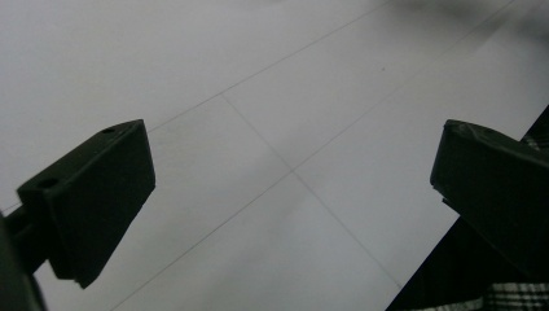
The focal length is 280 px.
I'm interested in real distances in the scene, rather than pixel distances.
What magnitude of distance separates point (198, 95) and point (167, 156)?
0.06m

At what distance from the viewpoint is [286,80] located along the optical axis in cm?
25.8

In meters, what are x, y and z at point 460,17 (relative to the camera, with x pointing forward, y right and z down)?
(0.340, 0.226, -0.169)

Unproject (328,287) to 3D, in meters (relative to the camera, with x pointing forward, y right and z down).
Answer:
(0.179, 0.034, 0.084)

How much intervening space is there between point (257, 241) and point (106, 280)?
0.09m

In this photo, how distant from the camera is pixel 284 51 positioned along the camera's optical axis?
0.28 m

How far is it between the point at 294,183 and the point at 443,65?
21.7 cm

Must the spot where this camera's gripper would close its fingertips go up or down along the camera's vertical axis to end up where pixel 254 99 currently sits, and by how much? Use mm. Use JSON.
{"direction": "up", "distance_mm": 44}

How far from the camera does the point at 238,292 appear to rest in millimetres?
171

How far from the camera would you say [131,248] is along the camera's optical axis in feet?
0.57

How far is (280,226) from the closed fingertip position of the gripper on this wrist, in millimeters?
101

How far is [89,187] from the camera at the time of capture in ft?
0.20

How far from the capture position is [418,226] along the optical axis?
0.677ft

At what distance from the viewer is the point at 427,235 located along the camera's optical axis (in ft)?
0.67

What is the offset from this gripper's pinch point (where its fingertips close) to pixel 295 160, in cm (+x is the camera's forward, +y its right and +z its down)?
(11.2, 1.2, 0.8)

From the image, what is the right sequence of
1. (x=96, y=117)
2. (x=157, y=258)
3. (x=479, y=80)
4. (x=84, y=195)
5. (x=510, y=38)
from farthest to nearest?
(x=510, y=38) > (x=479, y=80) > (x=96, y=117) > (x=157, y=258) > (x=84, y=195)

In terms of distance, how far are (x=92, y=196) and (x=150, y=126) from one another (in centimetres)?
16.9

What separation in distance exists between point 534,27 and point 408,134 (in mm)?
269

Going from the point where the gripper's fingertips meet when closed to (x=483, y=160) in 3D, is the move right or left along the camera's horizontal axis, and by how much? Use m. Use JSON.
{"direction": "right", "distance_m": 0.048}

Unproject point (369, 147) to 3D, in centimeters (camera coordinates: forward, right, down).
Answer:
(23.4, 7.9, -0.7)

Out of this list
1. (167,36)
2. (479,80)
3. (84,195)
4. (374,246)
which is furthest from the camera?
(479,80)

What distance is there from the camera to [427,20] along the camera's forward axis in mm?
329

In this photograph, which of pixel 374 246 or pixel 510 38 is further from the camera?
pixel 510 38

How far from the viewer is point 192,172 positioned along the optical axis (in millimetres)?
204

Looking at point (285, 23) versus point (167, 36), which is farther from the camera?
point (285, 23)

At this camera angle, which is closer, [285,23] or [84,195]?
[84,195]

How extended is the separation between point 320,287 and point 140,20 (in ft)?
0.94
